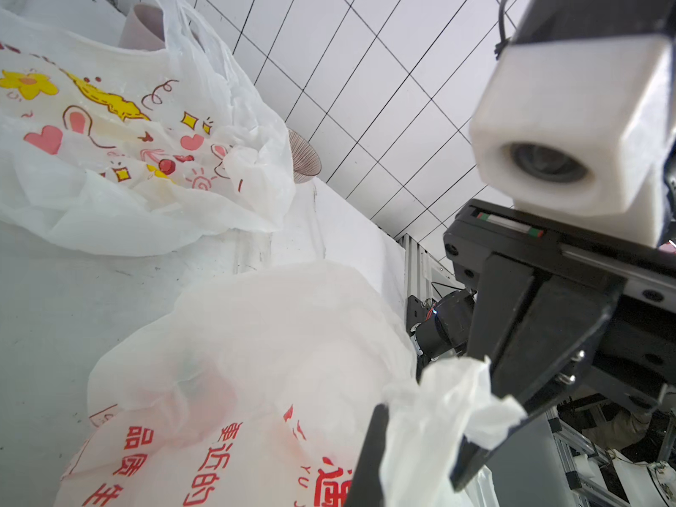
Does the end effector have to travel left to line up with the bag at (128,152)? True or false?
True.
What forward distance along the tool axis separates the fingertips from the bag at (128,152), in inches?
10.4 in.
